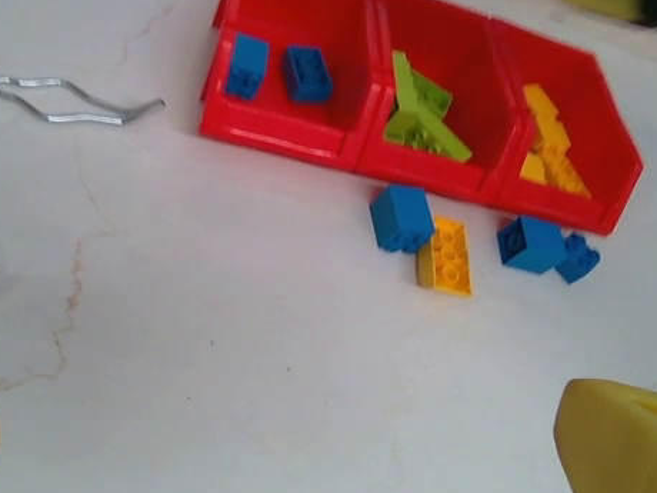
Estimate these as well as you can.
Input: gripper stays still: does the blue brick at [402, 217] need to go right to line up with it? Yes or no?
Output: No
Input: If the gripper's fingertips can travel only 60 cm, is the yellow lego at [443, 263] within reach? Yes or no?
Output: Yes
